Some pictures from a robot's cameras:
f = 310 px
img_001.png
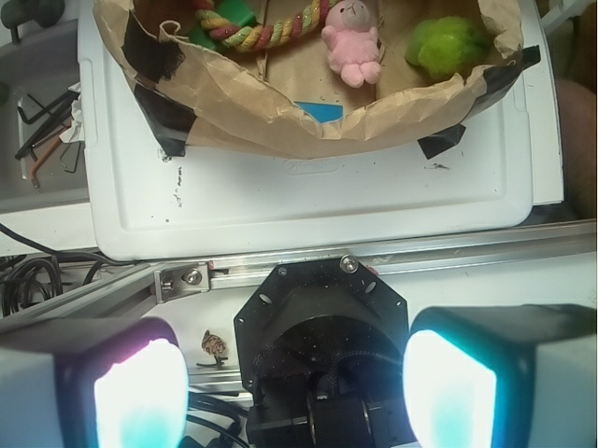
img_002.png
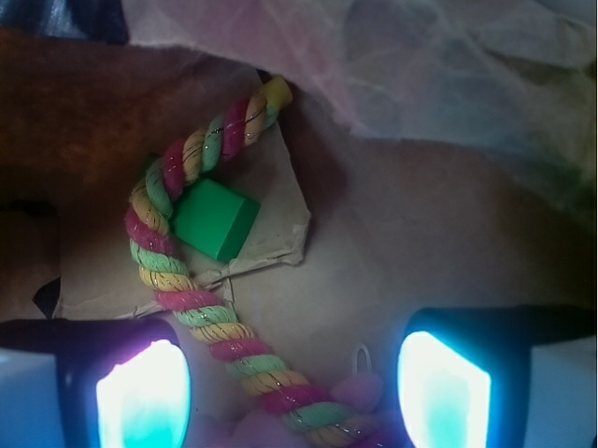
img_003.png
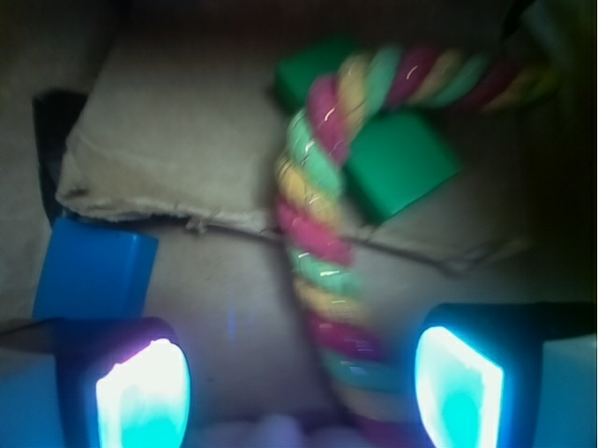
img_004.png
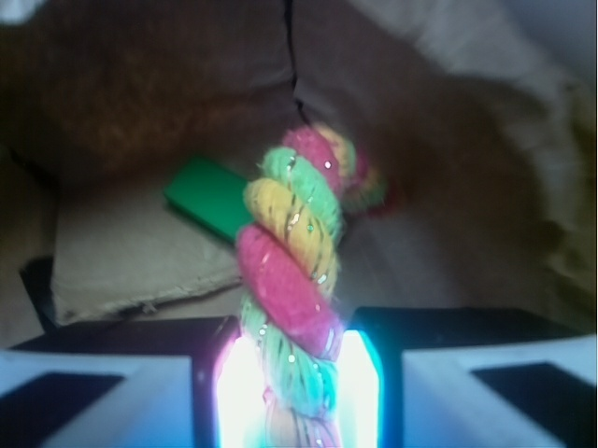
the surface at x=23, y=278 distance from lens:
5.9in
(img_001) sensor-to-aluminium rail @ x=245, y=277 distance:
12.2in
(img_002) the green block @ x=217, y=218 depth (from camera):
4.9in
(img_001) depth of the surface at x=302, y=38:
11.2in
